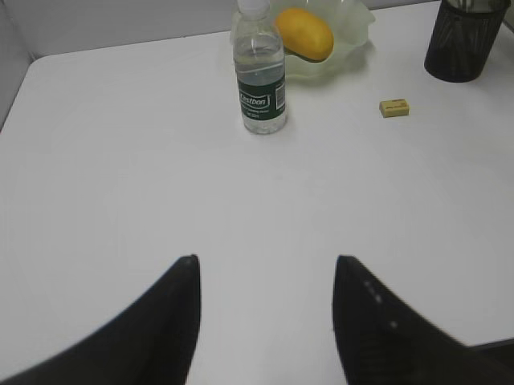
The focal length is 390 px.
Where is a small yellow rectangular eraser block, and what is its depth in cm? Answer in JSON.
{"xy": [397, 107], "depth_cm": 51.4}
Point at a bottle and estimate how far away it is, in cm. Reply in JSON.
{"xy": [259, 56], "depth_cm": 43.9}
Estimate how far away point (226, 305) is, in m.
0.36
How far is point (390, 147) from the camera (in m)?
0.48
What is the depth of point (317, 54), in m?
0.58
